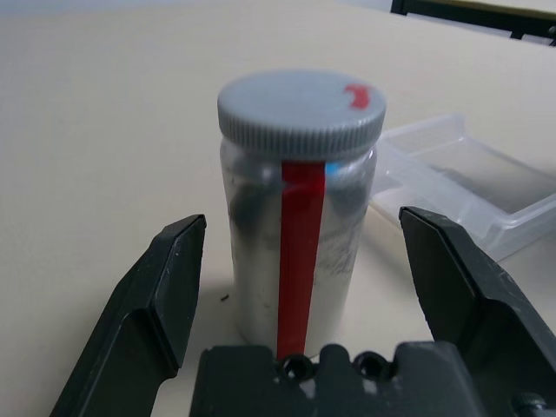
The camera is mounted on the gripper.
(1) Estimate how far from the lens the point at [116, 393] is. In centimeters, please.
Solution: 7.0 centimeters.
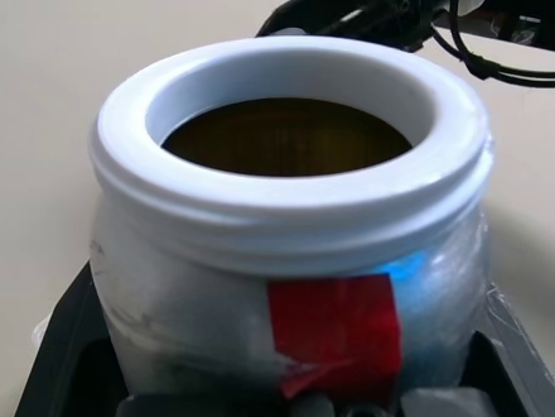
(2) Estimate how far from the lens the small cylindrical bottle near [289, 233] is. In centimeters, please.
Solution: 5.6 centimeters.
